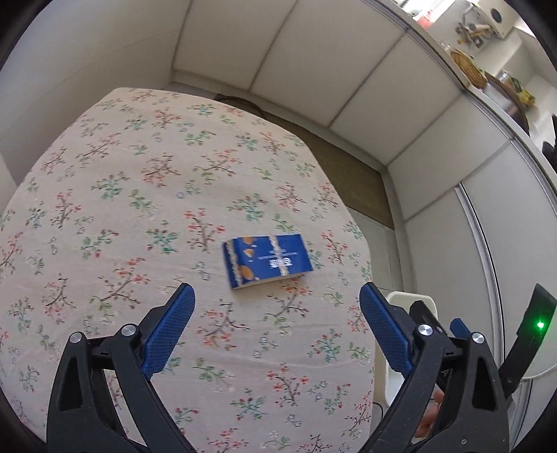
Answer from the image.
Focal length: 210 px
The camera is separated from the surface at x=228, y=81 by 77 cm.
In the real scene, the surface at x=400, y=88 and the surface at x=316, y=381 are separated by 103 cm, point to point.
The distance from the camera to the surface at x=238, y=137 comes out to 34 cm.
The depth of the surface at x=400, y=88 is 67 cm.
